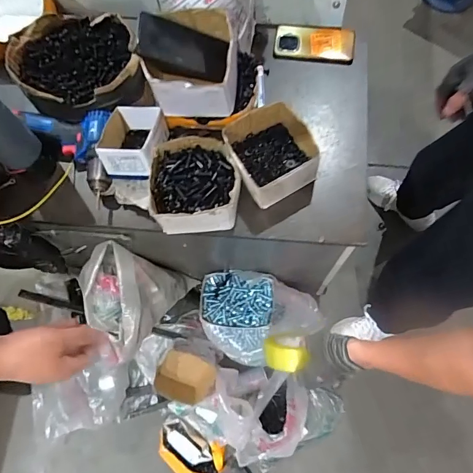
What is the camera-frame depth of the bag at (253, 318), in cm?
98.4
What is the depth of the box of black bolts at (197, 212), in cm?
66.5
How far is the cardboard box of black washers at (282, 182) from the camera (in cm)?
68.0
